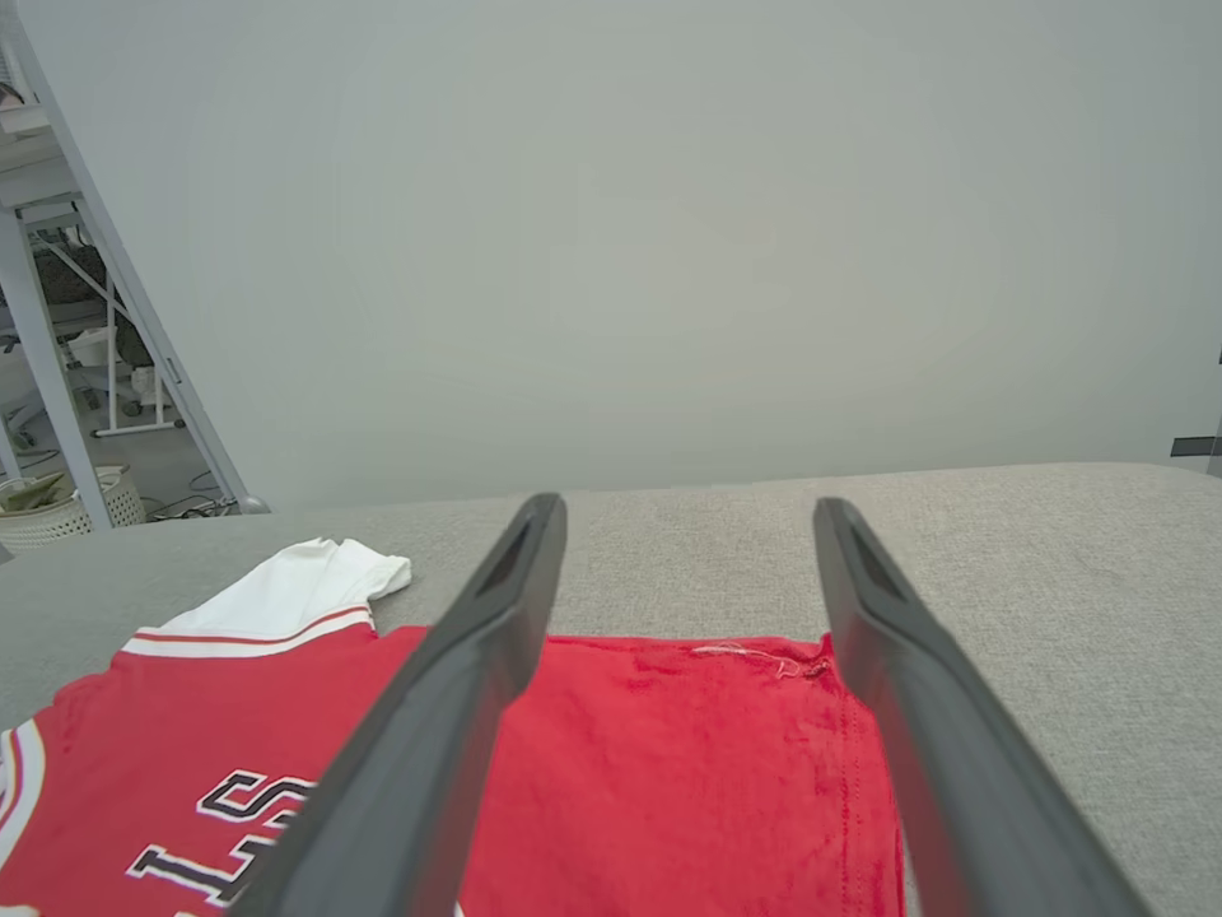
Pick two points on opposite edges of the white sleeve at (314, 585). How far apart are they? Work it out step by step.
Actual size ≈ 15.1 cm
Endpoints: (183, 612), (410, 566)
Size in pixels = √((410 − 183)² + (612 − 566)²) = 232 px
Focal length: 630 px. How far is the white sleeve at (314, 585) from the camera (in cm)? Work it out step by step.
Distance = focal length × actual size ÷ size in pixels = 630 × 15.1 ÷ 232 = 41.0 cm
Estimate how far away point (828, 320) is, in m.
0.599
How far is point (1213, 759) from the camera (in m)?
0.231
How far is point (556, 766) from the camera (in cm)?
26.2
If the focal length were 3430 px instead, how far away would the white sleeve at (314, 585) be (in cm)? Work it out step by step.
Distance = focal length × actual size ÷ size in pixels = 3430 × 15.1 ÷ 232 = 223.2 cm
